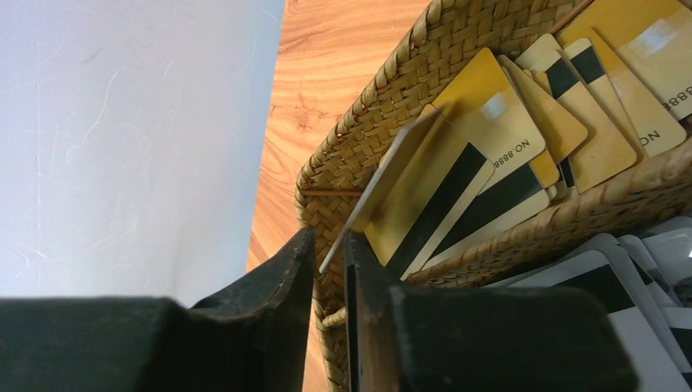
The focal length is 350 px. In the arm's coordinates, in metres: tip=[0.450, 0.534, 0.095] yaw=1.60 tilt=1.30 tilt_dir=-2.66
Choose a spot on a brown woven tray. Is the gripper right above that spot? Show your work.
Brown woven tray: at (459, 26)
Going straight down, the gripper lands at: (414, 238)
Offset right in the image: about 0.053 m
Offset up in the image: about 0.077 m
Image right, in the arm's axes = (cos(yaw), sin(yaw)) = (cos(1.60), sin(1.60)) = (-0.029, 1.000)
Image up, in the arm's axes = (-sin(yaw), cos(yaw)) = (-1.000, -0.029)
Move = offset right * image right + offset up * image up = 0.053 * (-0.029, 1.000) + 0.077 * (-1.000, -0.029) = (-0.079, 0.051) m
New position = tip + move = (0.450, 0.534) + (-0.079, 0.051) = (0.371, 0.585) m
Distance to move = sqrt((-0.079)^2 + 0.051^2) = 0.094 m
Lined up (within 0.02 m)? 0.094 >= 0.02, so no
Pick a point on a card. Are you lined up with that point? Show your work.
Card: at (642, 26)
Going straight down, the gripper lands at: (414, 238)
Offset right in the image: about 0.095 m
Offset up in the image: about 0.066 m
Image right, in the arm's axes = (cos(yaw), sin(yaw)) = (cos(1.60), sin(1.60)) = (-0.029, 1.000)
Image up, in the arm's axes = (-sin(yaw), cos(yaw)) = (-1.000, -0.029)
Move = offset right * image right + offset up * image up = 0.095 * (-0.029, 1.000) + 0.066 * (-1.000, -0.029) = (-0.069, 0.093) m
New position = tip + move = (0.450, 0.534) + (-0.069, 0.093) = (0.381, 0.627) m
Distance to move = sqrt((-0.069)^2 + 0.093^2) = 0.116 m
Lined up (within 0.02 m)? 0.116 >= 0.02, so no
